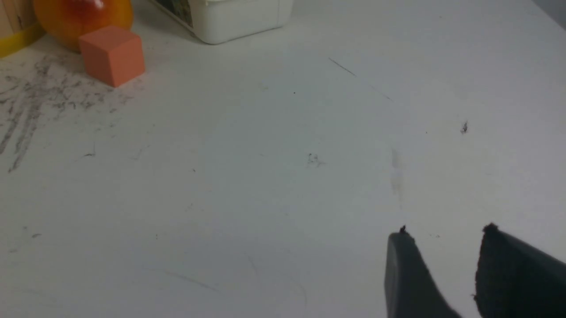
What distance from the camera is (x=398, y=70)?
0.415m

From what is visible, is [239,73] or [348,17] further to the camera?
[348,17]

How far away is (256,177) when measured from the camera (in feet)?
0.955

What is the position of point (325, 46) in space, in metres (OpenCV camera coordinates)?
(0.037, -0.133, 0.445)

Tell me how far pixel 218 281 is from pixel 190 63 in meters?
0.247

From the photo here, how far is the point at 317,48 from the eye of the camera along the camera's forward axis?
440 millimetres

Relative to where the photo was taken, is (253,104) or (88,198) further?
(253,104)

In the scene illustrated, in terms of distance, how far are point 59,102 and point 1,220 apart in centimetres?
12.5

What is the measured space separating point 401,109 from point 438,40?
16.0 cm

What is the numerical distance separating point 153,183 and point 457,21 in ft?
1.427

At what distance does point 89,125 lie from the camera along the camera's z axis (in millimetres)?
320

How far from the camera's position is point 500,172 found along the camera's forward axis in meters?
0.311

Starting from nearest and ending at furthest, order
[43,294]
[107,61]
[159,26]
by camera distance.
[43,294], [107,61], [159,26]

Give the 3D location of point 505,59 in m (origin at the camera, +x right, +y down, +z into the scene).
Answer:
(0.236, -0.118, 0.446)

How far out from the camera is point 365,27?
487 mm

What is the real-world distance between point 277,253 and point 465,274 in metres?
0.114

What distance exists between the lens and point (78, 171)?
0.283 meters

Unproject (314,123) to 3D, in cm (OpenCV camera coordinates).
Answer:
(1.9, -3.7, 34.2)

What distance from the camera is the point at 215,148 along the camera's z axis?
12.24 inches

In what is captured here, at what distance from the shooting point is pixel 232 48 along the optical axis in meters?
0.426

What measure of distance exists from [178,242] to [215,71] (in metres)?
0.202

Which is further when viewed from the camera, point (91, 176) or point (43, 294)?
point (91, 176)

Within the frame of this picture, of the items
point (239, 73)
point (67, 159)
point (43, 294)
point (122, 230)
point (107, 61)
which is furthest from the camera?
point (239, 73)
